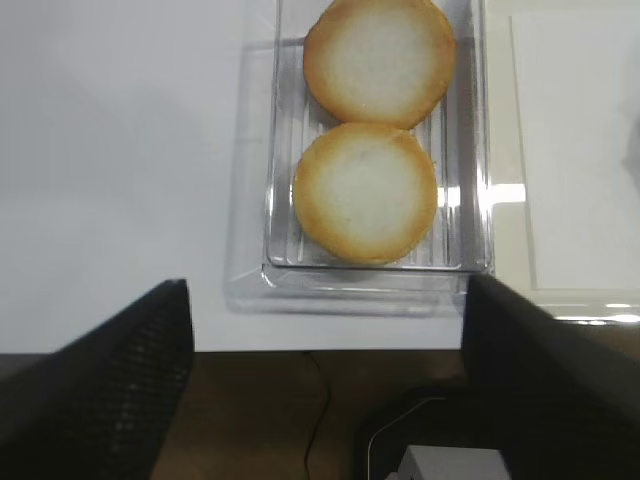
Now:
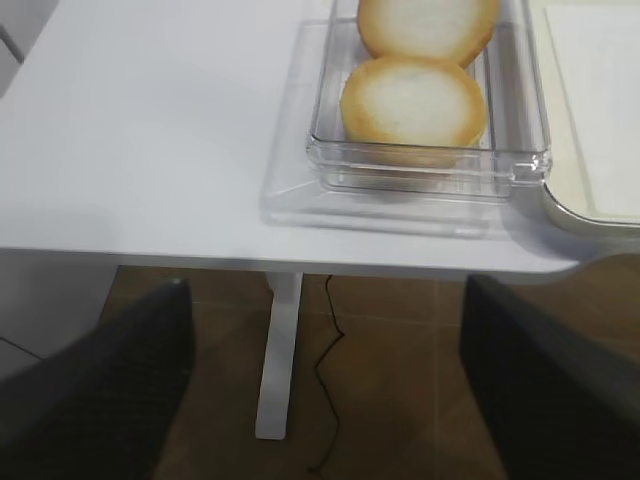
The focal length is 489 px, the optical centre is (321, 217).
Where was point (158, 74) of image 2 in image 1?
[98, 130]
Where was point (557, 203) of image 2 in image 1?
hidden
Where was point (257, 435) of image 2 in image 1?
hidden
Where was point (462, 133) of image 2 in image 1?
[413, 225]
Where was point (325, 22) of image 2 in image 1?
[270, 46]
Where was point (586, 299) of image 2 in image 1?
hidden
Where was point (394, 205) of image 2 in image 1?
[352, 284]
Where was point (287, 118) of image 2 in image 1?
[241, 183]
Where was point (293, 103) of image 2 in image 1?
[245, 163]
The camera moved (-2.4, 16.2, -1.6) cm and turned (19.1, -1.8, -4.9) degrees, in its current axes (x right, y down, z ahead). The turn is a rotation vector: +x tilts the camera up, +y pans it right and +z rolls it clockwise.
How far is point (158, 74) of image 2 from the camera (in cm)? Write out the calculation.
In image 1: (98, 130)
Lens distortion: small
Corrected for the turn = (98, 130) rotated by (-19.1, 1.8, 4.9) degrees = (119, 277)
Shift in y = 277 - 74 = 203 px
Pixels from centre = 277 - 217 = 60 px
Depth = (focal length × move down - pixels from centre × move ahead) / shift = (489 × 16.2 - 60 × (-1.6)) / 203 = (7921.8 - (-96)) / 203 = 8017.8 / 203 = 39.5 cm
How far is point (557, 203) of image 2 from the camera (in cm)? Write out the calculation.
In image 1: hidden, so can't triangulate
Estimated depth ≈ 28.4 cm
